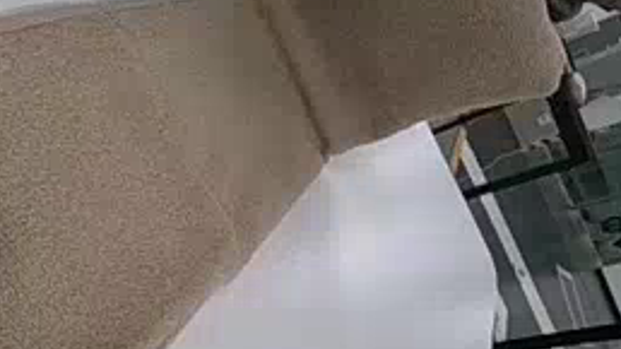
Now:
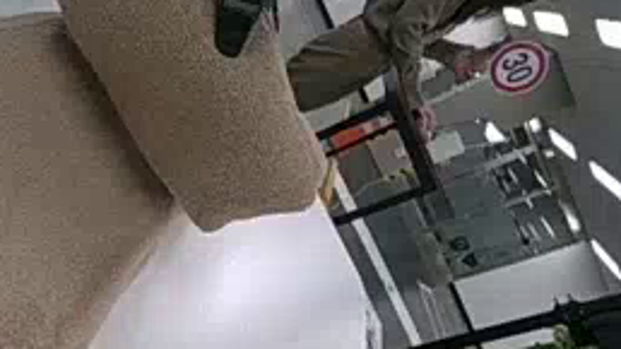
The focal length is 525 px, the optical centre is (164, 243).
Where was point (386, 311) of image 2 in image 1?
[514, 296]
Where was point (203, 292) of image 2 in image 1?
[330, 258]
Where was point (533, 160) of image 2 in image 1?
out of view
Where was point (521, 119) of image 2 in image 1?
out of view
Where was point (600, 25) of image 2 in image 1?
out of view
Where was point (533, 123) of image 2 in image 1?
out of view
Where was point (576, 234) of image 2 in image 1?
out of view
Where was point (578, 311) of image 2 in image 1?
out of view
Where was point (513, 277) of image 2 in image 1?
out of view
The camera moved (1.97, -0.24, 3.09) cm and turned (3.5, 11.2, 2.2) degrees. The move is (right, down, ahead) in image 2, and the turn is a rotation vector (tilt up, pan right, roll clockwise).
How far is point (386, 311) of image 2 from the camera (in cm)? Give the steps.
Same point in image 1: (514, 296)
Lens distortion: small
With the camera's turn undone = (514, 296) rotated by (-3.5, -11.2, -2.2) degrees = (385, 311)
Shift in x = 385 - 386 = -1 px, too small to triangulate
Estimated depth ≈ 501.9 cm
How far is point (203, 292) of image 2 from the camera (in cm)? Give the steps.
Same point in image 1: (330, 258)
Lens distortion: small
With the camera's turn undone = (330, 258) rotated by (-3.5, -11.2, -2.2) degrees = (224, 285)
Shift in x = 224 - 203 = 21 px
Pixels from centre = 224 - 164 = 60 px
Depth = (focal length · move right - pixels from centre · move ahead) / shift = (525 · 1.97 - 60 · 3.09) / 21 = (1034.25 - 185.4) / 21 = 848.85 / 21 = 40.4 cm
